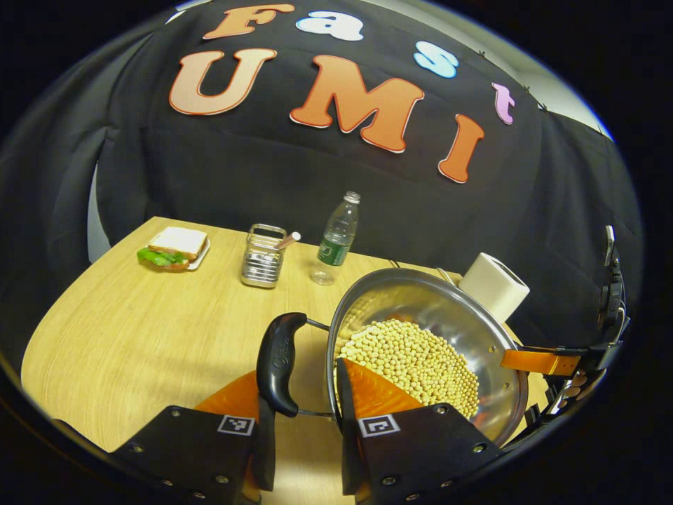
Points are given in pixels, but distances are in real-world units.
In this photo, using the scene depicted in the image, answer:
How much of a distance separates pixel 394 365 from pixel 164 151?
2.718 feet

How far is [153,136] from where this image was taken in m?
0.441

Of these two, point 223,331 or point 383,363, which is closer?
point 383,363

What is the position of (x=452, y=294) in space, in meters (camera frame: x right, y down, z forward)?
(0.158, 0.063, 0.269)

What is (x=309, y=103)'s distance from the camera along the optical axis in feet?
1.652

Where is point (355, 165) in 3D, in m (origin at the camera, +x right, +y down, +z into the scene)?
(0.067, -0.305, 0.646)

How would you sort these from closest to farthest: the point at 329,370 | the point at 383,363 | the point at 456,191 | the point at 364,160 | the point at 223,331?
1. the point at 329,370
2. the point at 383,363
3. the point at 223,331
4. the point at 364,160
5. the point at 456,191

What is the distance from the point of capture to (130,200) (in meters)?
0.517

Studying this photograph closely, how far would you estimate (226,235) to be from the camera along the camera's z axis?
1.855ft

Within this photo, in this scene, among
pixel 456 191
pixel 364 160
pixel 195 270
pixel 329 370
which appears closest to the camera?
pixel 329 370

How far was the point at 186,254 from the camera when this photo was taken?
0.357 m

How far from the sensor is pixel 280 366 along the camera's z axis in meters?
0.095

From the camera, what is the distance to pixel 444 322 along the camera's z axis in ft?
0.877

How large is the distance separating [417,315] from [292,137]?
0.596 meters

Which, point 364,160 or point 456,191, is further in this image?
point 456,191

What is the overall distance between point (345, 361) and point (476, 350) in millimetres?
232

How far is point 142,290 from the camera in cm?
27.4

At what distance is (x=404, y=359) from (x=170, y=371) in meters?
0.287

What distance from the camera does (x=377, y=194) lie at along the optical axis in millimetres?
712

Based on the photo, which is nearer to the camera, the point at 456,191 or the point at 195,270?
the point at 195,270

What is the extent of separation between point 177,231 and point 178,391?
0.382m

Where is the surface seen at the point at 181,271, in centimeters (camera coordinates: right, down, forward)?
(-30.2, 4.3, 36.4)

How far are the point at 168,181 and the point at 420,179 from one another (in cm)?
84.9
